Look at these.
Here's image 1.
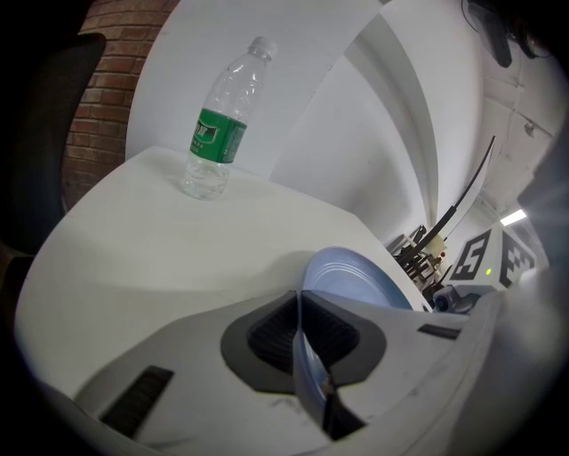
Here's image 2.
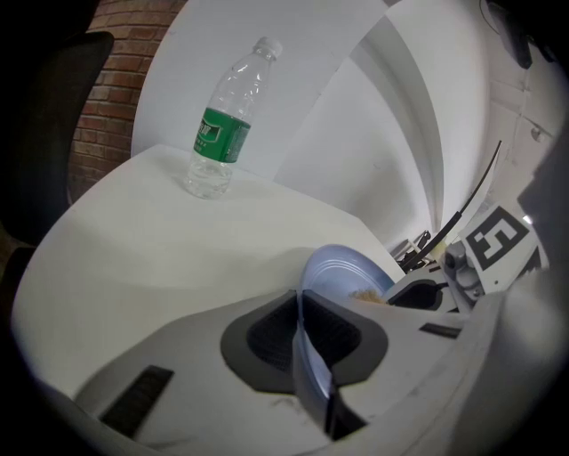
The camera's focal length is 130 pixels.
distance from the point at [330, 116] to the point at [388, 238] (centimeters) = 173.1
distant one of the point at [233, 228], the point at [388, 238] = point at [388, 238]
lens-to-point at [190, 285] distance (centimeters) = 9.5
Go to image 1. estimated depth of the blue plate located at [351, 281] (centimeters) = 19.8
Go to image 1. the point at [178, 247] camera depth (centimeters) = 11.6
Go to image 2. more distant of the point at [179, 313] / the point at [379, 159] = point at [379, 159]
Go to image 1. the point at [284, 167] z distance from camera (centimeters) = 58.9
